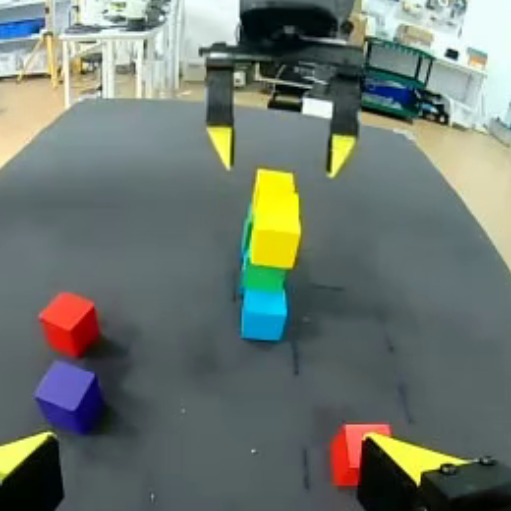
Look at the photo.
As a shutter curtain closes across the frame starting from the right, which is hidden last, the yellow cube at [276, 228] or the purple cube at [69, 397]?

the purple cube

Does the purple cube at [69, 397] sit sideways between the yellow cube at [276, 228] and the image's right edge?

no

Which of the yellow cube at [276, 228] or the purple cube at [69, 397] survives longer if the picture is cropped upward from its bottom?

the yellow cube

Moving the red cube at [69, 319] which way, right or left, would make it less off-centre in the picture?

right

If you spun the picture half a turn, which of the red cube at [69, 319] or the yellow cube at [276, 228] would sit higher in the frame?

the red cube

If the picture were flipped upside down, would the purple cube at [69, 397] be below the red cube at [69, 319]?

no

